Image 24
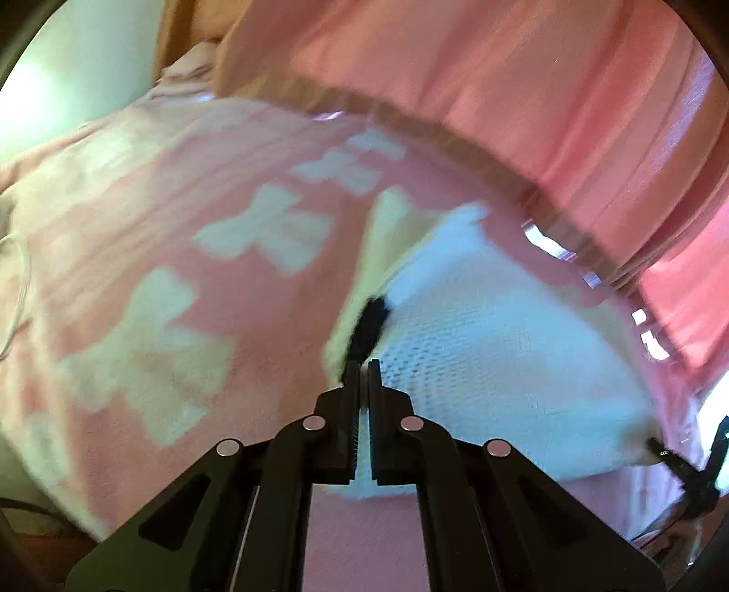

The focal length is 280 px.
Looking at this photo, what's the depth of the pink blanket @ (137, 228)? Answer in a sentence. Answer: It's 173 millimeters away.
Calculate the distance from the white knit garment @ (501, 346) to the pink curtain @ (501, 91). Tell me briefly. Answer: Around 422 millimeters, point to point.
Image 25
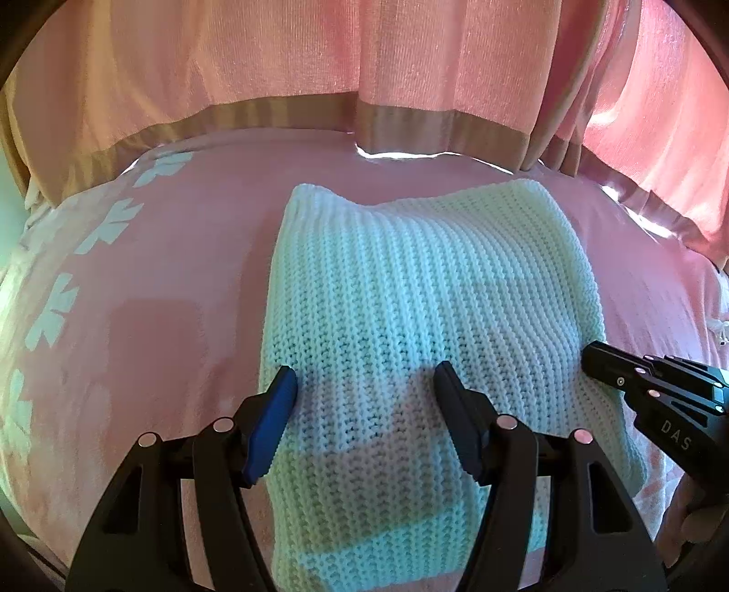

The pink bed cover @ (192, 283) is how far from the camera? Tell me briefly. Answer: 222 millimeters or so.
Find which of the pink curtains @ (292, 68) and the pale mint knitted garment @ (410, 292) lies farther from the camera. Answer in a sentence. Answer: The pink curtains sit farther back.
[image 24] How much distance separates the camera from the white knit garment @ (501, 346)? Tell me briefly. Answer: Close to 199 millimeters.
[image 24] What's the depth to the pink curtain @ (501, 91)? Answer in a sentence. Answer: It's about 329 millimeters away.
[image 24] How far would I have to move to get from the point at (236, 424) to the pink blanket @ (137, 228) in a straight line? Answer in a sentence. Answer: It comes to 179 millimeters.
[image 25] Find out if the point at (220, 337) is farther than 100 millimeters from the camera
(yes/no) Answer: yes
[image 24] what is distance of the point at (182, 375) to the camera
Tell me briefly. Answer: Around 136 millimeters.
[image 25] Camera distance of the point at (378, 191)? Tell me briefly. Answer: 312 millimeters or so.
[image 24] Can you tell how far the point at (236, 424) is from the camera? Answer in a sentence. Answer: It's about 134 millimeters away.
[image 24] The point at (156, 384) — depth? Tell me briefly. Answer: 126 millimeters or so.
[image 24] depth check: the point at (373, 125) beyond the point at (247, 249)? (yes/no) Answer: yes
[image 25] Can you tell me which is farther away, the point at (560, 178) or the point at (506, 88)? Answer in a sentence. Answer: I'd go with the point at (560, 178).
